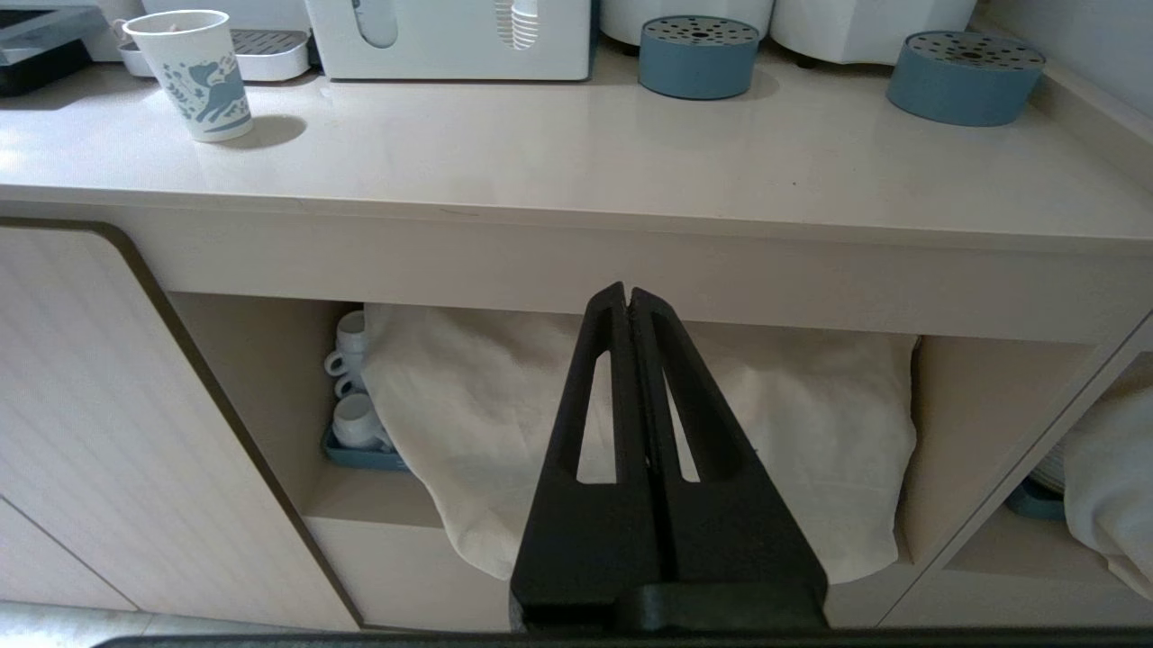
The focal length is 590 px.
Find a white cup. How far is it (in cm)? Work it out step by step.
Location: (358, 428)
Edge pixels: (343, 398), (368, 449)
Span in the image = sqrt((368 - 343)^2 + (449 - 398)^2) = 57 px
Real span ≈ 7.9 cm
Distance from the camera = focal length * real span / span in the image = 590 * 7.9 / 57 = 81.8 cm
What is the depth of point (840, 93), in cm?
59.5
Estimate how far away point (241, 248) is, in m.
0.476
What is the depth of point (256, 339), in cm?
65.9
